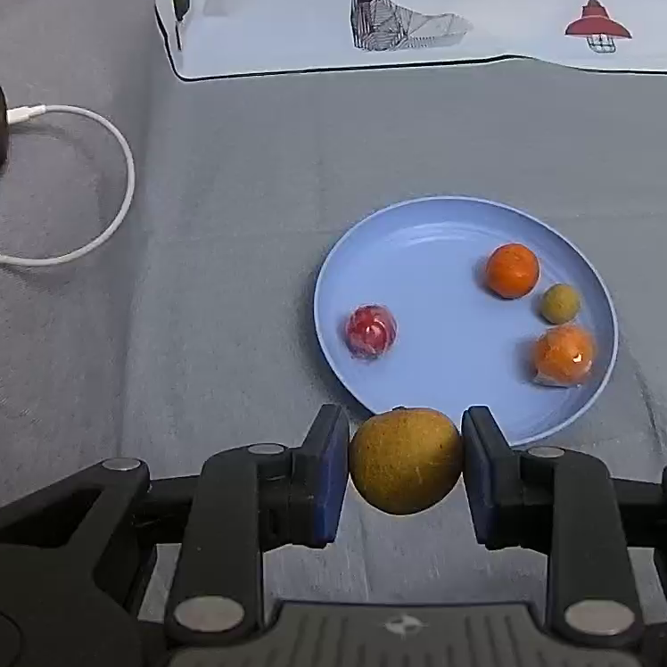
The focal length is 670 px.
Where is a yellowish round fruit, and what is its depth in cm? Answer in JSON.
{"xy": [406, 456], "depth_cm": 13.3}
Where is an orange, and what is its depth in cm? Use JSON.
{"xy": [514, 271], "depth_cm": 44.8}
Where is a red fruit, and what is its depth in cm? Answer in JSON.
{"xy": [371, 327], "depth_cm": 40.8}
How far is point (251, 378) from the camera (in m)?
0.406
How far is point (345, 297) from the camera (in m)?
0.439
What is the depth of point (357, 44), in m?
0.640
